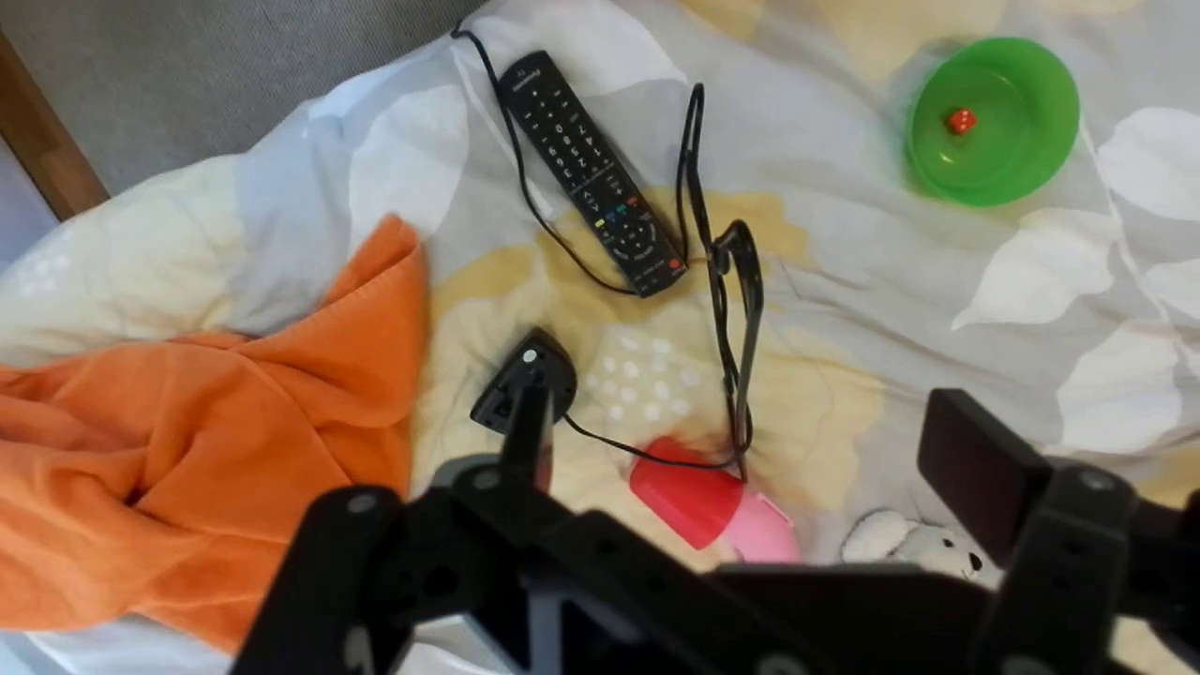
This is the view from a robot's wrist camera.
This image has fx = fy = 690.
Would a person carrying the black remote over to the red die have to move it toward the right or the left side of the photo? right
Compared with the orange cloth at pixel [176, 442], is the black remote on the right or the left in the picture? right
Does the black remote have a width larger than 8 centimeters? Nope
